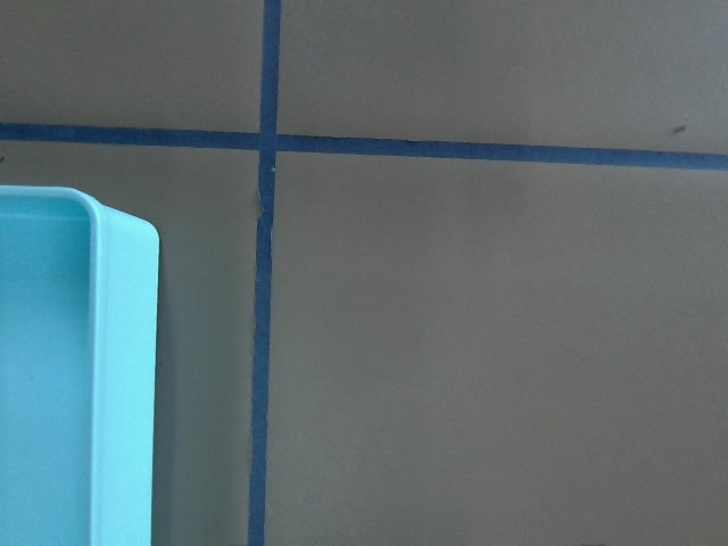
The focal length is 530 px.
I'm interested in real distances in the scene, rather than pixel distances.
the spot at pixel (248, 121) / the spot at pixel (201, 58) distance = 47 millimetres
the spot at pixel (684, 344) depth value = 341 millimetres
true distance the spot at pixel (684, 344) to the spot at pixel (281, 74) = 309 millimetres
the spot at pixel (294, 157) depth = 326 millimetres
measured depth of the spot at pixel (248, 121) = 323 millimetres
